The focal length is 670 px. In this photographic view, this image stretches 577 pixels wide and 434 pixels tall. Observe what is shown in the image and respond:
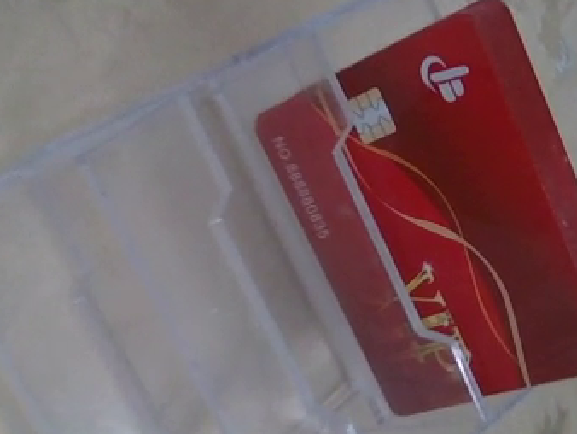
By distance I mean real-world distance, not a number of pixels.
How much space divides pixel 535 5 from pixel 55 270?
0.241 m

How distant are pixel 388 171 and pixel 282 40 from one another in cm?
7.6

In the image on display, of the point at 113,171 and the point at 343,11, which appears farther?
the point at 343,11

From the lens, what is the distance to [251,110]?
0.669 feet

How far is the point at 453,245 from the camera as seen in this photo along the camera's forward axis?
0.517 ft

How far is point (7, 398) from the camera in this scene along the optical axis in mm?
149

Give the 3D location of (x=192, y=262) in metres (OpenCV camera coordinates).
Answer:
(-0.027, 0.013, 0.184)

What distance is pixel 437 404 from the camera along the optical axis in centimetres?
17.0

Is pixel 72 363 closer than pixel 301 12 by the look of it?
Yes

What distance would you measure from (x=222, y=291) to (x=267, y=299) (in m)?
0.015

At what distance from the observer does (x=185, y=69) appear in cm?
19.2

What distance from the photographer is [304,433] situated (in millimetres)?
198

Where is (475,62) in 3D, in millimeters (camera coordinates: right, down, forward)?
(38, -32, 144)

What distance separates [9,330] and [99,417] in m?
0.032

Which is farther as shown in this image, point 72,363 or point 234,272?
point 234,272

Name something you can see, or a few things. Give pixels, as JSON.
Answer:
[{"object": "ribbed clear plastic case", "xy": [96, 277]}]

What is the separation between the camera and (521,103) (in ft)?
0.486

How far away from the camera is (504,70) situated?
14.5 centimetres
